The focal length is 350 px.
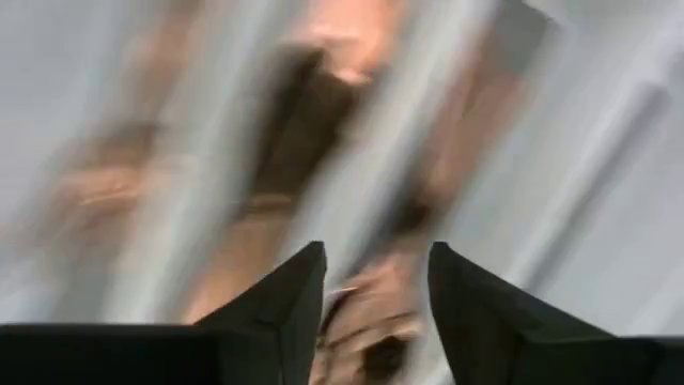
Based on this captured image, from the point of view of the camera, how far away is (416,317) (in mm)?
154

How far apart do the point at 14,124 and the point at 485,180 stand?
17.1 centimetres

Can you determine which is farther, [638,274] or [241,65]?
[638,274]

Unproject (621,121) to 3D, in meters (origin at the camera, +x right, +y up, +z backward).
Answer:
(0.117, 0.031, -0.144)

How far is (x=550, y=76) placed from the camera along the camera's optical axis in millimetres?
138

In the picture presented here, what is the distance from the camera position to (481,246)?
0.504 ft

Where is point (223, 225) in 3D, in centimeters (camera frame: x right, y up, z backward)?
(-5.0, -1.3, -14.4)

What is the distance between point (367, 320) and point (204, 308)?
0.070 m

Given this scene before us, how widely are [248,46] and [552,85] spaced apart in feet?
0.388

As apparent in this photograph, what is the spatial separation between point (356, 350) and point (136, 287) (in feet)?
0.305

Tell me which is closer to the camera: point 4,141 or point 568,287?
point 4,141

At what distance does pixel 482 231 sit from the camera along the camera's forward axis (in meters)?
0.152

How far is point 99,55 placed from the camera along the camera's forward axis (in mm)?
121

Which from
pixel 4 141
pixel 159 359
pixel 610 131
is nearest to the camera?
pixel 159 359

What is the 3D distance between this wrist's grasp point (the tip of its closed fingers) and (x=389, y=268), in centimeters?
4.3

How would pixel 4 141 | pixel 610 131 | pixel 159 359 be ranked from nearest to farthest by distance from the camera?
pixel 159 359 → pixel 4 141 → pixel 610 131

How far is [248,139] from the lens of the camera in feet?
0.442

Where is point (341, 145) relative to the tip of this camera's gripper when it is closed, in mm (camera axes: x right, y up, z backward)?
(-11, 37, -27)

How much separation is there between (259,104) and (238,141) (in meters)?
0.017

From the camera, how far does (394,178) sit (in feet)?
0.472

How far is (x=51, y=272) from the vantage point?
0.140 meters

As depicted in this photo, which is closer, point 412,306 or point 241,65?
point 241,65

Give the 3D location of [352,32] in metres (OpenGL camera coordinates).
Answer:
(0.003, 0.059, -0.127)

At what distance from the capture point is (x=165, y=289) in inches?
5.60

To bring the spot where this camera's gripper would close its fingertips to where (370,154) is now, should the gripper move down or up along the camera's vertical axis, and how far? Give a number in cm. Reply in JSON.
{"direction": "up", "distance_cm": 3.4}

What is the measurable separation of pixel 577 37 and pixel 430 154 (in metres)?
0.072

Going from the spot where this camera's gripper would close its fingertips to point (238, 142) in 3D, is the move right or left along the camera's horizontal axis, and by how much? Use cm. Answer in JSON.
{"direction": "left", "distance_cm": 5.2}
